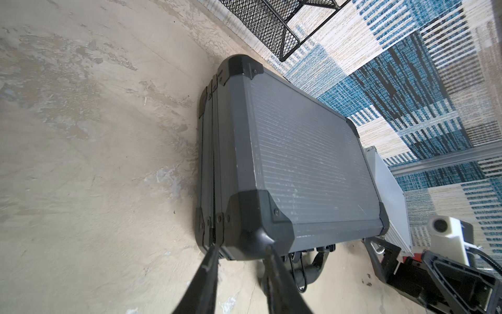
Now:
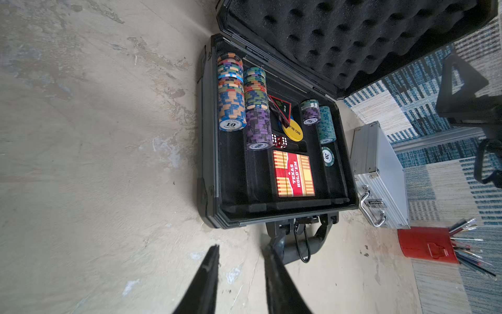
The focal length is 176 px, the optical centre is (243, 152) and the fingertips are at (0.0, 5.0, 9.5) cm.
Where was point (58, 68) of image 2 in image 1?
[79, 113]
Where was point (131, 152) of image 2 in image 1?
[137, 184]
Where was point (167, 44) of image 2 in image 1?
[173, 85]
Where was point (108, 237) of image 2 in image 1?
[111, 266]
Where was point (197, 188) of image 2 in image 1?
[195, 216]
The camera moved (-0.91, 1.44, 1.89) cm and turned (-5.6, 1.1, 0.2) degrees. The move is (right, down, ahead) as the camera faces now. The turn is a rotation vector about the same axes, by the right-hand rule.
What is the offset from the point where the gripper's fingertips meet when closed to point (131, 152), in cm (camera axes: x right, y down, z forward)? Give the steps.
Same point in image 1: (137, 184)
Lens distortion: small, but non-square pixels can throw off triangulation
Depth by eye ≈ 17.5 cm
Right of the camera = (x - centre x) × depth / focal length = (131 - 243) × 17.5 / 176 = -11.1 cm
Down from the camera = (y - centre y) × depth / focal length = (152 - 152) × 17.5 / 176 = 0.0 cm
From the fingertips = (right, down, depth) - fingertips = (-11.1, 0.0, 17.5) - (0.0, 5.0, 9.5) = (-11.1, -5.0, 8.0) cm
Between the fingers? no
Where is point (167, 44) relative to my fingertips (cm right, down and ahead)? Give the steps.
Same point in image 1: (173, 85)
Lens distortion: small, but non-square pixels can throw off triangulation
Depth by eye ≈ 23.0 cm
Right of the camera ≈ -9.9 cm
Down from the camera ≈ -13.2 cm
From the fingertips = (right, down, depth) - fingertips = (-9.9, -13.2, 23.0) - (0.0, 5.0, 9.5) = (-9.9, -18.2, 13.5) cm
Between the fingers? no
